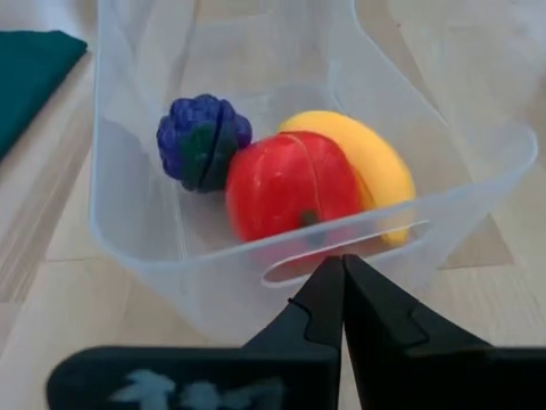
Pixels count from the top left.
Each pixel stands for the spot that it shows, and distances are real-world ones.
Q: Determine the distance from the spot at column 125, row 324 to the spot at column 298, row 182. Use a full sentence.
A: From the spot at column 125, row 324 to the spot at column 298, row 182 it is 9.8cm.
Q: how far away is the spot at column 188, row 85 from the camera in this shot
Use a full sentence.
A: Judging by eye, the spot at column 188, row 85 is 28.1cm from the camera.
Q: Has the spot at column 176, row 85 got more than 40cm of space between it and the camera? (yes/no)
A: No
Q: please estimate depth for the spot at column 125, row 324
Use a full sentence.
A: The spot at column 125, row 324 has a depth from the camera of 16.7cm.
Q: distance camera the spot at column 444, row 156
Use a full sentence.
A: The estimated depth of the spot at column 444, row 156 from the camera is 22.2cm.
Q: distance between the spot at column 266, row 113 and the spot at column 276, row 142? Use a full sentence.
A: The Euclidean distance from the spot at column 266, row 113 to the spot at column 276, row 142 measures 11.0cm.
